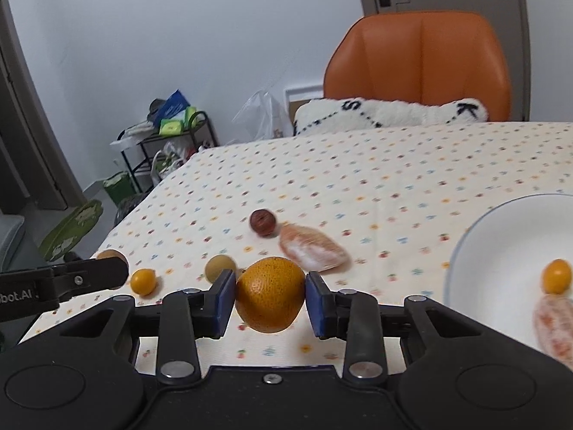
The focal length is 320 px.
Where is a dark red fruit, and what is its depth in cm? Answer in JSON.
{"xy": [262, 222], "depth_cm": 30.5}
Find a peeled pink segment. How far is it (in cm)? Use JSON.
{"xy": [313, 247], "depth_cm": 24.9}
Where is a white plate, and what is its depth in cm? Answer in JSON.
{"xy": [491, 235], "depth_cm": 19.0}
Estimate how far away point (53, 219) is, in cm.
243.2
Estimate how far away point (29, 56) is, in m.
1.86
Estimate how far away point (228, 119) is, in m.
1.90
